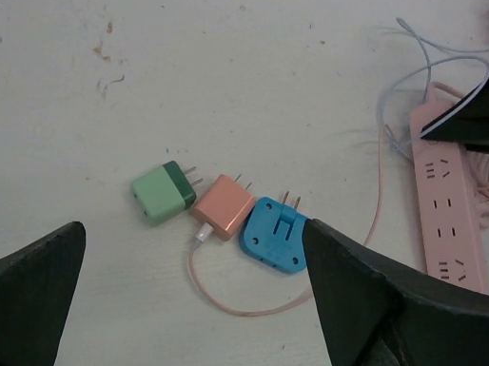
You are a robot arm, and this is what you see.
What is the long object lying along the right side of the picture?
It is a pink power strip.
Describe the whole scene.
Several colourful plugs with metal prongs lie on a pale tabletop, with a thin cable curving around them. A long pink strip sits along the right side, with a black object touching it near the top. Two dark gripper fingers reach in from the lower part of the view.
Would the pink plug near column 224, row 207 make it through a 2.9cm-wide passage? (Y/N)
N.
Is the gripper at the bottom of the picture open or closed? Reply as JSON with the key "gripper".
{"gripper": "open"}
